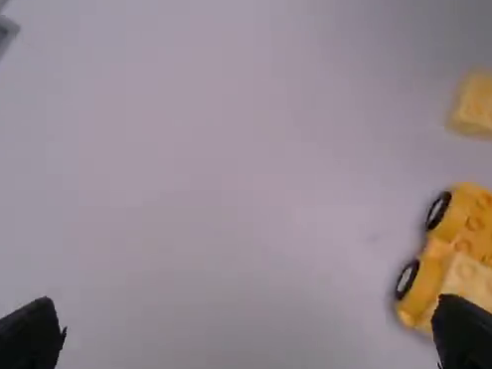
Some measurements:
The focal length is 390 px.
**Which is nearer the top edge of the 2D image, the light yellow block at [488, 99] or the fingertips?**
The light yellow block at [488, 99]

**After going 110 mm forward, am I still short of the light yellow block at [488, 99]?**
Yes

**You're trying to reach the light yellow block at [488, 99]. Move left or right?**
Right

